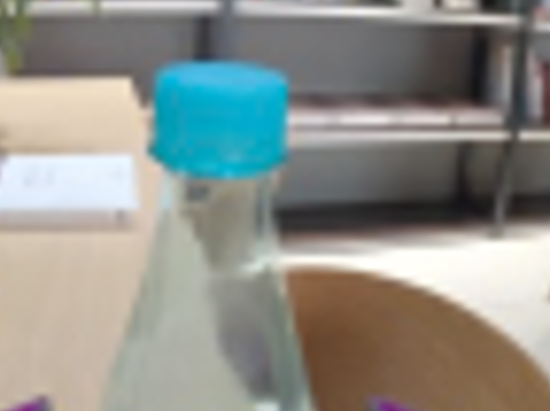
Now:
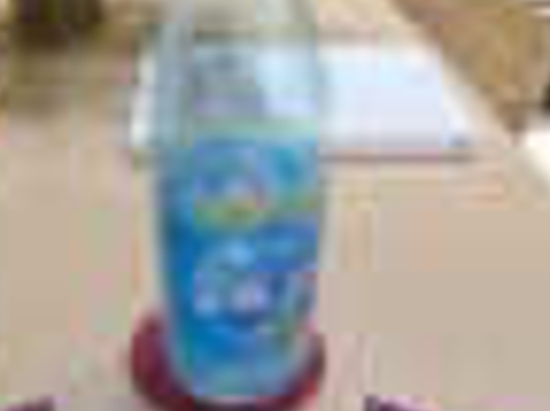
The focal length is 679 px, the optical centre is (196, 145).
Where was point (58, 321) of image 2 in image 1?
out of view
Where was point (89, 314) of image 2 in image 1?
out of view
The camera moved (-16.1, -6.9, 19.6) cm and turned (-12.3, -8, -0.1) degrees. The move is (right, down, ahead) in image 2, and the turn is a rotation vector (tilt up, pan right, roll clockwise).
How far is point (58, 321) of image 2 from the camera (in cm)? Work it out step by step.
In image 1: out of view, so can't triangulate
Depth ≈ 31.2 cm
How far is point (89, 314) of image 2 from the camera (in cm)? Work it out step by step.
In image 1: out of view, so can't triangulate
Depth ≈ 31.7 cm
